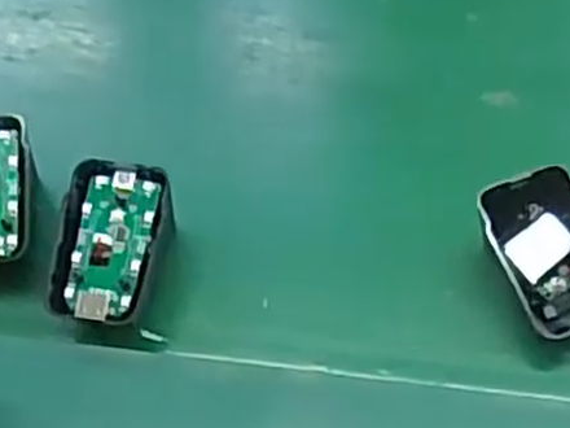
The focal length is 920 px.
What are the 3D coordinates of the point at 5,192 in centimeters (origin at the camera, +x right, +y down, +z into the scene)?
(-12.4, -0.9, 42.7)

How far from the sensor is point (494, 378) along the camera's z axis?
0.374 metres

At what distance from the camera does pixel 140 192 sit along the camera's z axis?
0.406m

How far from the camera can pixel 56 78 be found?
0.497 m

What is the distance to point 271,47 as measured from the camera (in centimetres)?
51.0

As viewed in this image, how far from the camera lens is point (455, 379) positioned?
0.372 meters

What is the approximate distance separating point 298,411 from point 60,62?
24.4 cm

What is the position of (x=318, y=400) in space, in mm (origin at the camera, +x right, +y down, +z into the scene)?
(13, 75, 369)

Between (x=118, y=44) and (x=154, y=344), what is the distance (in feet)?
0.618

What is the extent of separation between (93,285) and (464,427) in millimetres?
165

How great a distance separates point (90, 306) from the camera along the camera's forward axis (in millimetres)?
392

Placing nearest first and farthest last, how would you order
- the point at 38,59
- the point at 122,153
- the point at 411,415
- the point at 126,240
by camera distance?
the point at 411,415
the point at 126,240
the point at 122,153
the point at 38,59

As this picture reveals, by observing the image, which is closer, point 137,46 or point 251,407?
point 251,407

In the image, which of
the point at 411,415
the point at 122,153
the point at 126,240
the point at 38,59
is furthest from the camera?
the point at 38,59

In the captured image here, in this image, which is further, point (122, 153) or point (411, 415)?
point (122, 153)

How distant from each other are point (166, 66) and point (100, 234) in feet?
0.427

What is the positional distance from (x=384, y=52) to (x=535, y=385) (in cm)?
21.7

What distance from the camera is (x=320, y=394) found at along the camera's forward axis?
370 millimetres

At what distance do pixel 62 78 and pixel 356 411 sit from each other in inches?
9.66

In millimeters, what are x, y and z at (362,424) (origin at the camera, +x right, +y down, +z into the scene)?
(30, 83, 360)

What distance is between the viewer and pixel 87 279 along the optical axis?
39.8 centimetres

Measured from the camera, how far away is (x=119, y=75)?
0.495 metres

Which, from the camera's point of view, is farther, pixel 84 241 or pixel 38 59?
pixel 38 59
